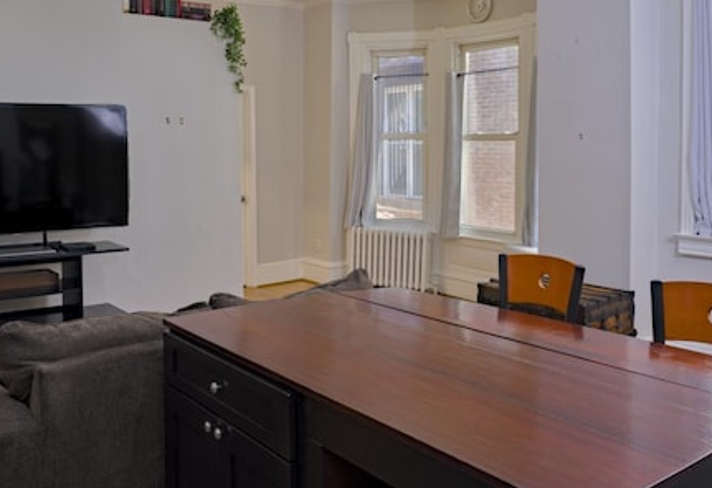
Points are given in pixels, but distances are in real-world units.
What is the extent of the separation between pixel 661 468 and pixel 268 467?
894mm

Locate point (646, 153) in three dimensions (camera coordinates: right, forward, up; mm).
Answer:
(1722, 4405, 539)

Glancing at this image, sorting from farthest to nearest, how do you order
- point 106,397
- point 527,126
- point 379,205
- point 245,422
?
point 379,205 → point 527,126 → point 106,397 → point 245,422

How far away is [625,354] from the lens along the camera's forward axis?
1838 millimetres

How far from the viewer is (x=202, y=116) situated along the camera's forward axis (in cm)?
551

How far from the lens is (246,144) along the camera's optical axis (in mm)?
7176

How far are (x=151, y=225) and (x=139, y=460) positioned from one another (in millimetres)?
3253

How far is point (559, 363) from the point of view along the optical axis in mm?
1769

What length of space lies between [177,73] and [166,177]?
29.6 inches

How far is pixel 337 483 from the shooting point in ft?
5.32

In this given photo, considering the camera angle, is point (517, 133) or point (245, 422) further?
point (517, 133)

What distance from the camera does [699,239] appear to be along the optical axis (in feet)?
14.1

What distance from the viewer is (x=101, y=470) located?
2.19 meters

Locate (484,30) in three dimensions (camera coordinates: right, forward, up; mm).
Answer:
(1092, 6277, 1807)

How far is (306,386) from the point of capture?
1.61 meters

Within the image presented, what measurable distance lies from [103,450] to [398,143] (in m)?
5.28

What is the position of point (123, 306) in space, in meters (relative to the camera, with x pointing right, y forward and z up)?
(-1.62, 5.19, -0.44)

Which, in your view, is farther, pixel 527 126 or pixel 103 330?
pixel 527 126

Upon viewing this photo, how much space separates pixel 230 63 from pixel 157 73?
1.99ft

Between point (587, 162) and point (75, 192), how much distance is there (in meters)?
3.15

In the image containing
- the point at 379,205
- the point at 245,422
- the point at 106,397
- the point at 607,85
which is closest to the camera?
the point at 245,422

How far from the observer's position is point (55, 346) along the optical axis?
2.14 metres

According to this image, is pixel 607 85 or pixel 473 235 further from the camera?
pixel 473 235
